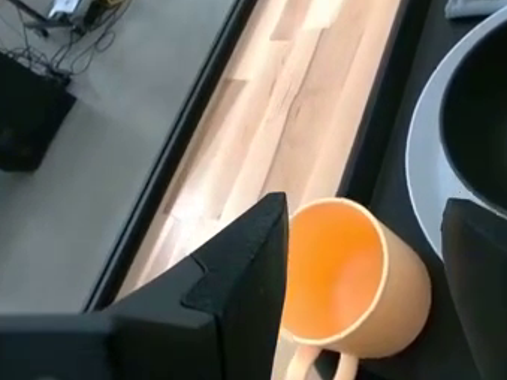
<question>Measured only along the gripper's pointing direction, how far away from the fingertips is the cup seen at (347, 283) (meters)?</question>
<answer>Approx. 0.19m</answer>
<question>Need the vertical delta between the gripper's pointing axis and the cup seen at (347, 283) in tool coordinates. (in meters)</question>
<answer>Down by 0.17m</answer>
